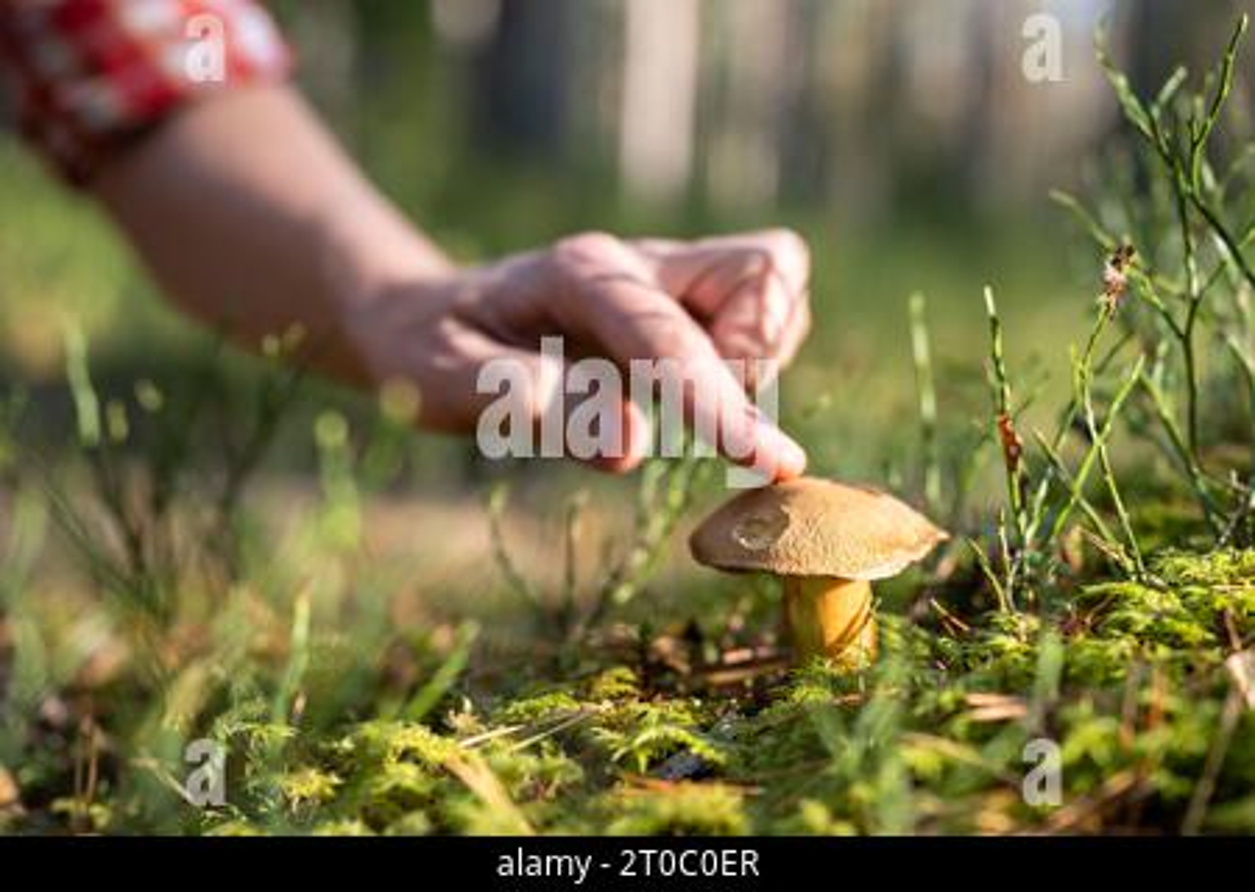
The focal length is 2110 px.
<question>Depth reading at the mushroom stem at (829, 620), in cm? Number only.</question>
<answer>52.7</answer>
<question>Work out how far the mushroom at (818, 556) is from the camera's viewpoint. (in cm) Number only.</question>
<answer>50.7</answer>
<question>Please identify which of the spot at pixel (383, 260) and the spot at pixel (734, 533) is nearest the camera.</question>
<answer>spot at pixel (734, 533)</answer>
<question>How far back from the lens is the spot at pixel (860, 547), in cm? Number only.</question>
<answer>51.0</answer>
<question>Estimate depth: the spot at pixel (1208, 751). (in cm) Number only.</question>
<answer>44.4</answer>
